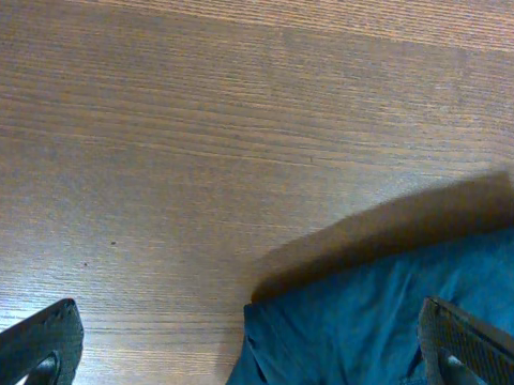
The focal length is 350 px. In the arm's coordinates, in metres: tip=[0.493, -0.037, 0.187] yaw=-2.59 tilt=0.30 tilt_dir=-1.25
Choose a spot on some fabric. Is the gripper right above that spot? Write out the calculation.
Fabric: at (331, 333)
Spot straight below the gripper: (235, 196)
Offset right in the picture ≈ 0.076 m
Offset up in the picture ≈ -0.105 m
Picture right, in the arm's axes = (cos(yaw), sin(yaw)) = (cos(-2.59), sin(-2.59)) = (-0.852, -0.524)
Picture up, in the arm's axes = (-sin(yaw), cos(yaw)) = (0.524, -0.852)
Move = offset right × picture right + offset up × picture up = 0.076 × (-0.852, -0.524) + (-0.105) × (0.524, -0.852) = (-0.120, 0.050) m
Target = tip + move = (0.493, -0.037) + (-0.120, 0.050) = (0.373, 0.013) m
Length of the move = √((-0.120)² + 0.050²) = 0.130 m
Lined up (within 0.02 m)? 0.130 ≥ 0.02, so no
